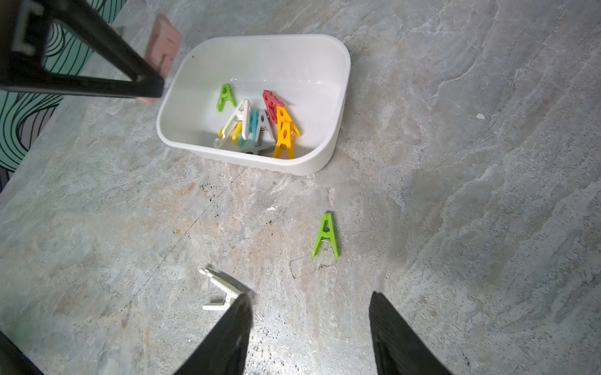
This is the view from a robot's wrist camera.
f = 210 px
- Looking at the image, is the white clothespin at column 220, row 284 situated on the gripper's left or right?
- The white clothespin at column 220, row 284 lies to the gripper's left.
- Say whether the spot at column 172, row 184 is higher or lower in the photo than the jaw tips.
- In the photo, the spot at column 172, row 184 appears higher than the jaw tips.
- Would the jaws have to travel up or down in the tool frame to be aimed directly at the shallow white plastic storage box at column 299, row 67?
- For pointing at the shallow white plastic storage box at column 299, row 67, the required vertical shift in the gripper frame is up.
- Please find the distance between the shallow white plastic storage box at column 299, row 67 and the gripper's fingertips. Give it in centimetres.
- The Euclidean distance from the gripper fingertips to the shallow white plastic storage box at column 299, row 67 is 30.1 cm.
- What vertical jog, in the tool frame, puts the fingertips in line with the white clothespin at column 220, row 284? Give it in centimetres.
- The gripper's vertical error to the white clothespin at column 220, row 284, expressed in its own frame, is 11.7 cm down.
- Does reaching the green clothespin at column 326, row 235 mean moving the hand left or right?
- For alignment with the green clothespin at column 326, row 235, the direction of travel is right.
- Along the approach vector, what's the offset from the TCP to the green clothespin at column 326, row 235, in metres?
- Projected onto the approach axis, the distance from the fingertips to the green clothespin at column 326, row 235 comes to 0.129 m.
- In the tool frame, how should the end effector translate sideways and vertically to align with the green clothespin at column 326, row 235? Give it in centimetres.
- The sideways and vertical offset from the gripper's axis to the green clothespin at column 326, row 235 is 2.2 cm right and 6.7 cm down.
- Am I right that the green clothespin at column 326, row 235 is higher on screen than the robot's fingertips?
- Yes.
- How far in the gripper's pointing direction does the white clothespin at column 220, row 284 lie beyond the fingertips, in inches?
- The along-axis distance from the fingertips to the white clothespin at column 220, row 284 works out to 4.2 in.
